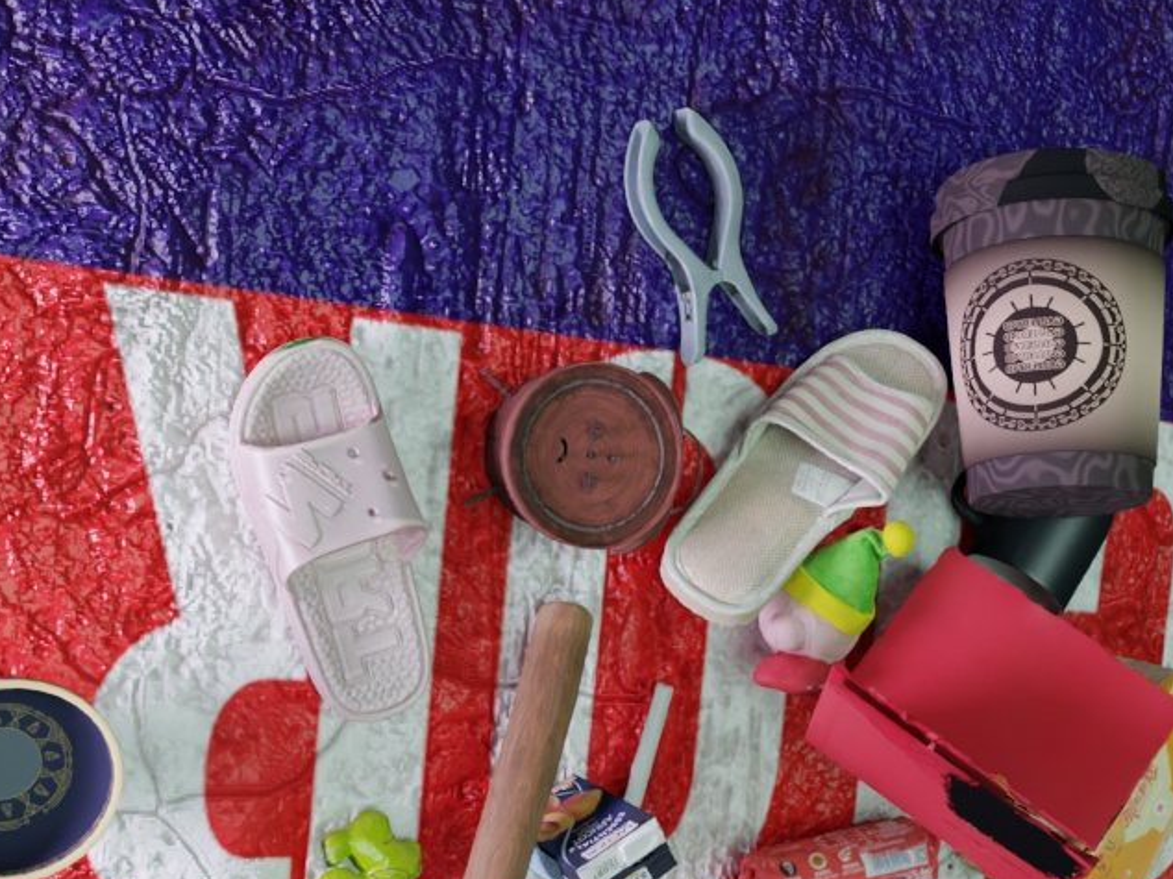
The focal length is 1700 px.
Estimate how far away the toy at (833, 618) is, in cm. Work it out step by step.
Edge pixels: (900, 519), (768, 688)
Real size ≈ 15.0 cm
Apparent size = sqrt((900 - 768)^2 + (688 - 519)^2) = 214 px
Distance from the camera = focal length * real size / apparent size = 1700 * 15.0 / 214 = 119.2 cm
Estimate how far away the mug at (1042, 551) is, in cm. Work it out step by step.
Edge pixels: (950, 492), (1107, 537)
Real size ≈ 12.3 cm
Apparent size = sqrt((1107 - 950)^2 + (537 - 492)^2) = 163 px
Distance from the camera = focal length * real size / apparent size = 1700 * 12.3 / 163 = 128.3 cm
